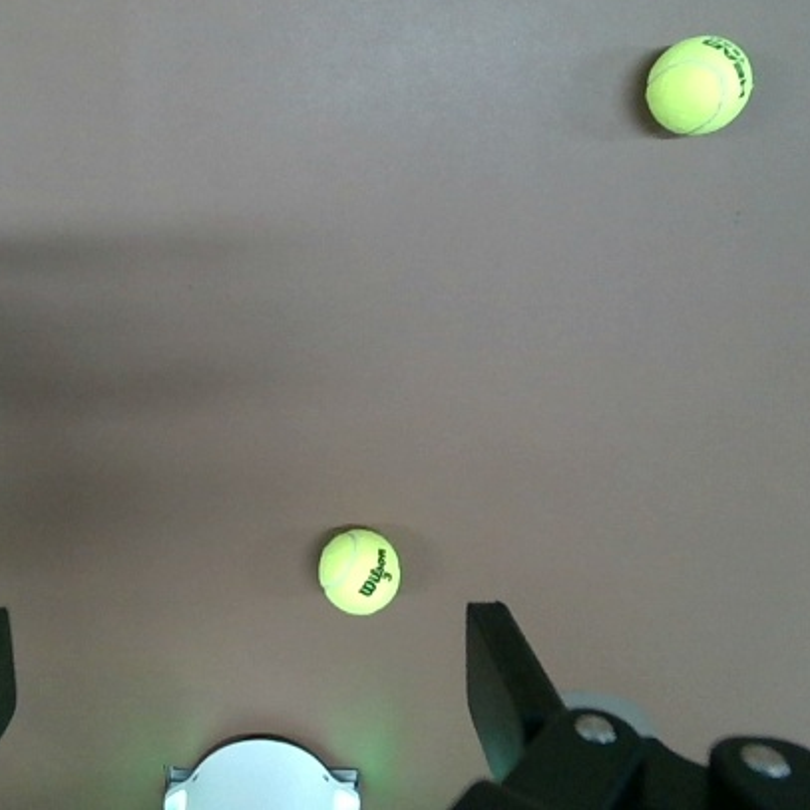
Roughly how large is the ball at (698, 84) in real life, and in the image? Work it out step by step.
Real size ≈ 6.4 cm
Endpoints: (666, 52), (732, 118)
Size in pixels = sqrt((732 - 666)^2 + (118 - 52)^2) = 93 px
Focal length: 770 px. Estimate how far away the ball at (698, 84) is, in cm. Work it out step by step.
Depth = focal length * real size / size in pixels = 770 * 6.4 / 93 = 53.0 cm
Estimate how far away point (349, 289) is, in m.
0.62
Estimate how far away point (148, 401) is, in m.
0.65
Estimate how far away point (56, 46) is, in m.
0.57
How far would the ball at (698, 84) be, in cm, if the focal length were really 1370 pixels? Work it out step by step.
Depth = focal length * real size / size in pixels = 1370 * 6.4 / 93 = 94.3 cm
